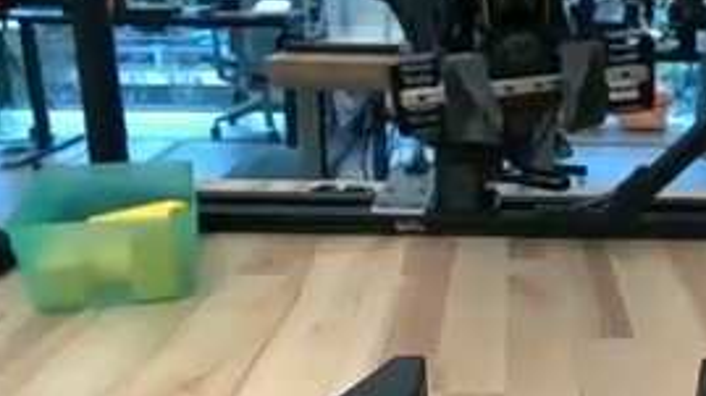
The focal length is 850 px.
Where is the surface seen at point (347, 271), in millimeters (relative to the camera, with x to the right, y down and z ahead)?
(-2, 52, 602)

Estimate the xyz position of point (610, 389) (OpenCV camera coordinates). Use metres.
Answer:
(0.131, 0.098, 0.415)

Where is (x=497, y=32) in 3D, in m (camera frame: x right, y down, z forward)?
(0.098, -0.110, 0.569)

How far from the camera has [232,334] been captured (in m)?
0.53

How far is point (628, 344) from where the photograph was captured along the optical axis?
457mm

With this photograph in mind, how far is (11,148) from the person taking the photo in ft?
12.78

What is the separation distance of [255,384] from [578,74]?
29.0cm

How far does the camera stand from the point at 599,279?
0.54 metres

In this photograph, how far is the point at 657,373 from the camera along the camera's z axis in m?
0.43

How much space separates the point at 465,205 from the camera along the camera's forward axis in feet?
2.21

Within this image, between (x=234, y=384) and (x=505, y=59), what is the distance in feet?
0.89

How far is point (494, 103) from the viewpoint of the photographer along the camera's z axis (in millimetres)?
570

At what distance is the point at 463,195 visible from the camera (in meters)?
0.67

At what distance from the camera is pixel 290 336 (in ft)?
1.70

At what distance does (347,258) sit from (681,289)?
0.778ft

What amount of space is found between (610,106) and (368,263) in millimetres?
204
